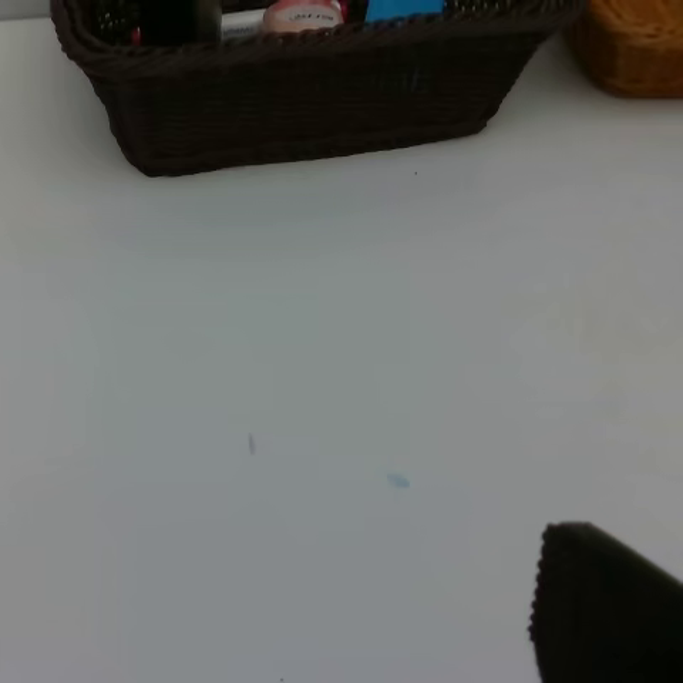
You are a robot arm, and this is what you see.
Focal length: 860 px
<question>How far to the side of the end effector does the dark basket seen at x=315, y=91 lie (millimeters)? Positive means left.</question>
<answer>-43</answer>
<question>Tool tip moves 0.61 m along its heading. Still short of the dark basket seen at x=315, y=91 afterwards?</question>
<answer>No.</answer>
